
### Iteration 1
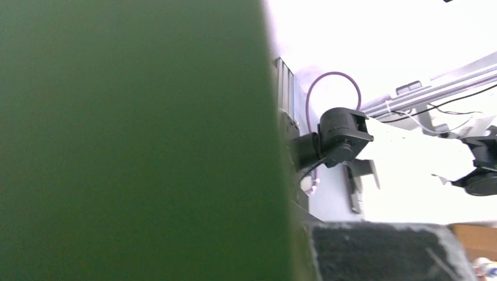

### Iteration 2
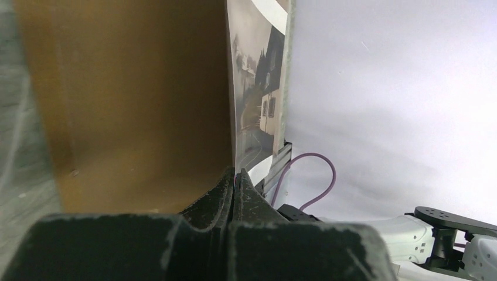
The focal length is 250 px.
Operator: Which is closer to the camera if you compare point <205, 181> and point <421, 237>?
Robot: Point <205, 181>.
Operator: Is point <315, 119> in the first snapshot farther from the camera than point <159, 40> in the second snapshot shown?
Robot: Yep.
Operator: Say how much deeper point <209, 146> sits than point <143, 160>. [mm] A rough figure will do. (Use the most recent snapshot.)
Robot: 90 mm.
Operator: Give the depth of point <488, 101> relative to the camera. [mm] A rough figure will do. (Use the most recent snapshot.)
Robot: 456 mm.
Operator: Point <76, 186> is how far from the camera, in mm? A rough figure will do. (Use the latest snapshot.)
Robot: 171 mm.
